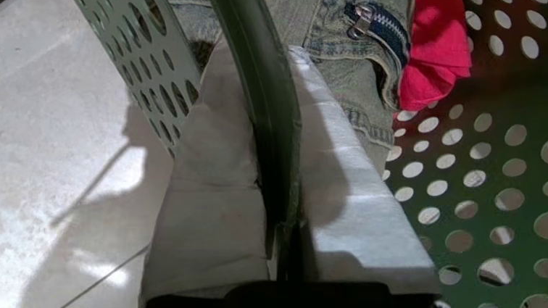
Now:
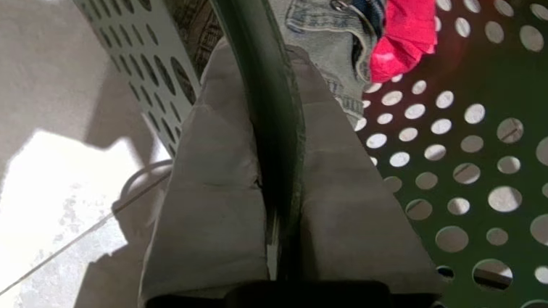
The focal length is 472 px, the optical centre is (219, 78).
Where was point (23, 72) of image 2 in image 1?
[97, 129]
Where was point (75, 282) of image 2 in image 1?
[123, 301]
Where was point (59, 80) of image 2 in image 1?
[121, 136]
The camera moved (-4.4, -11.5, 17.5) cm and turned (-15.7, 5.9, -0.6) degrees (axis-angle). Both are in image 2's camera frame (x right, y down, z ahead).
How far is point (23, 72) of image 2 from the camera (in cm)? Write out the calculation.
Match in image 1: (97, 129)
Lens distortion: small
With the camera's turn undone = (97, 129) rotated by (15.7, -5.9, 0.6) degrees = (42, -3)
Disparity in y = -3 - 72 = -75 px
Pixels from centre = -3 - 78 = -81 px
Depth = (focal length * move down - pixels from centre * move ahead) / disparity = (472 * (-11.5) - (-81) * 17.5) / (-75) = (-5428 - (-1417.5)) / (-75) = -4010.5 / (-75) = 53.5 cm
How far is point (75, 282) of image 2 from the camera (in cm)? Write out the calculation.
Match in image 1: (123, 301)
Lens distortion: small
With the camera's turn undone = (123, 301) rotated by (15.7, -5.9, 0.6) degrees = (80, 160)
Disparity in y = 160 - 282 = -122 px
Pixels from centre = 160 - 78 = 82 px
Depth = (focal length * move down - pixels from centre * move ahead) / disparity = (472 * (-11.5) - 82 * 17.5) / (-122) = (-5428 - 1435) / (-122) = -6863 / (-122) = 56.3 cm
